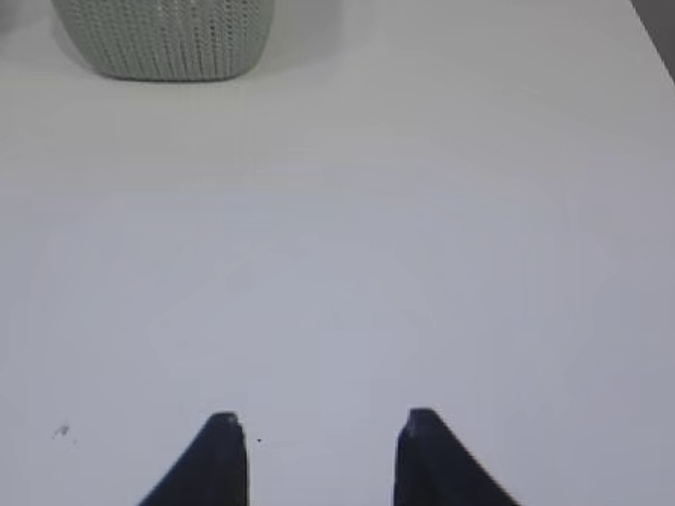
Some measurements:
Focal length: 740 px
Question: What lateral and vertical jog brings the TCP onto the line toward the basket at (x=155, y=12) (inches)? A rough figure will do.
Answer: Left: 4in, then up: 1in.

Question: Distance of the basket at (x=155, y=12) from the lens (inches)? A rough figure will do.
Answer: About 18in.

